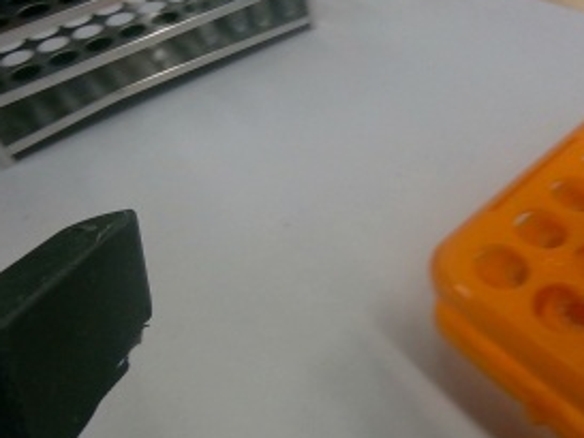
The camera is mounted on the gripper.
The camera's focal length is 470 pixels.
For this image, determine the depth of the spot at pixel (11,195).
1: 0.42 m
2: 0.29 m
2

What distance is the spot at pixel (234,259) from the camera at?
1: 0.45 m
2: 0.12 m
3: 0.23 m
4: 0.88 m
3

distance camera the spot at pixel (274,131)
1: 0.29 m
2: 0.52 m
1

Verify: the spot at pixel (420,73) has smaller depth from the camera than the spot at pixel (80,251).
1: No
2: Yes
1

